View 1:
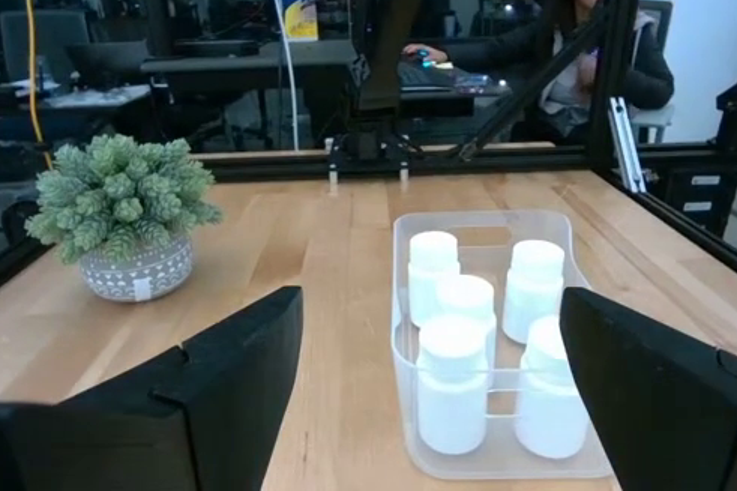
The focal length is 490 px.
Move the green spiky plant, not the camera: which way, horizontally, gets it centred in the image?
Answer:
right
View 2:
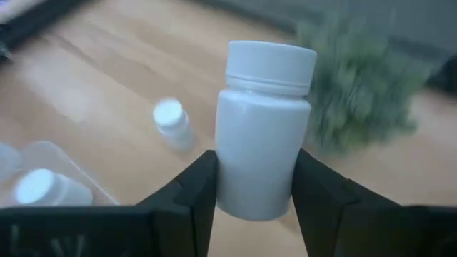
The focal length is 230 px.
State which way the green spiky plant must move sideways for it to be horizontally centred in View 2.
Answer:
left
